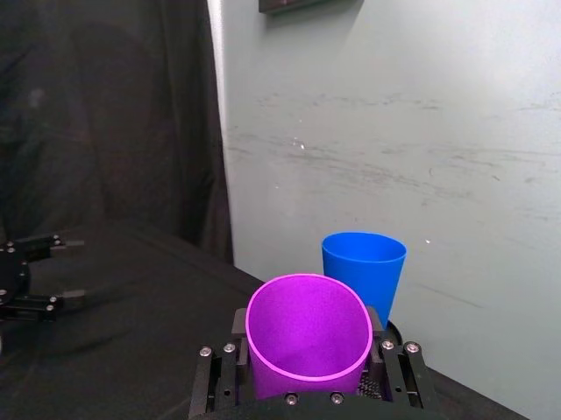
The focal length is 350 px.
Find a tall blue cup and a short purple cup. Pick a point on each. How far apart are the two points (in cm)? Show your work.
Tall blue cup: pixel (363, 270), depth ≈ 23.6 cm
Short purple cup: pixel (306, 336), depth ≈ 17.0 cm
Offset across the image ≈ 4.9 cm
Depth offset = 23.6 - 17.0 = 6.6 cm
Total distance = √(offset across the image² + depth offset²) = √(4.9² + 6.6²) = 8.2 cm
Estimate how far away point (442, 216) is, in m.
0.602
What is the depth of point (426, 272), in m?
0.646
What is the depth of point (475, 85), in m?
0.524
